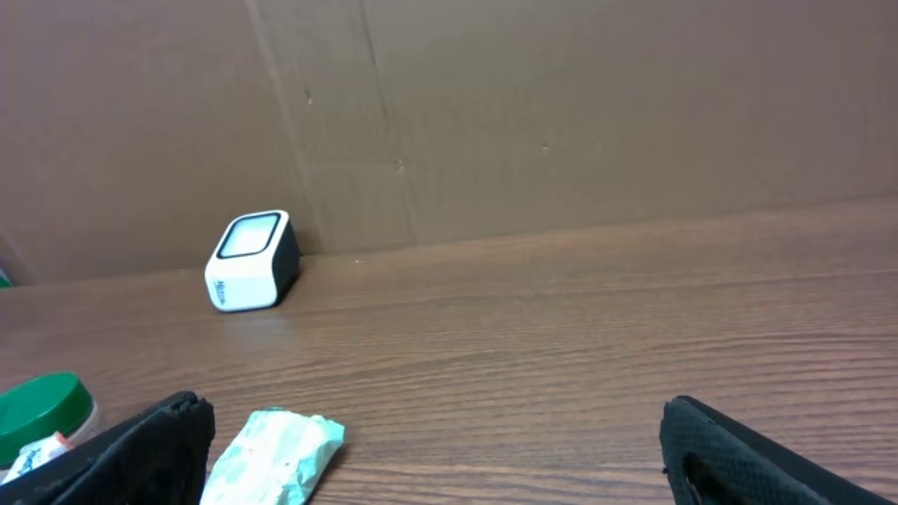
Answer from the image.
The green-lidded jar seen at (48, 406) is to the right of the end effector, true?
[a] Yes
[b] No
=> [b]
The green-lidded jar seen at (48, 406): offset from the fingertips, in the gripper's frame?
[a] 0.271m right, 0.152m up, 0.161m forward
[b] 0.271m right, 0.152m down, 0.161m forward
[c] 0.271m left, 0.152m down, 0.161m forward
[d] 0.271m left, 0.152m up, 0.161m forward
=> [c]
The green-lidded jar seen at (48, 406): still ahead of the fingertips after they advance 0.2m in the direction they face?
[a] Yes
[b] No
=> [b]
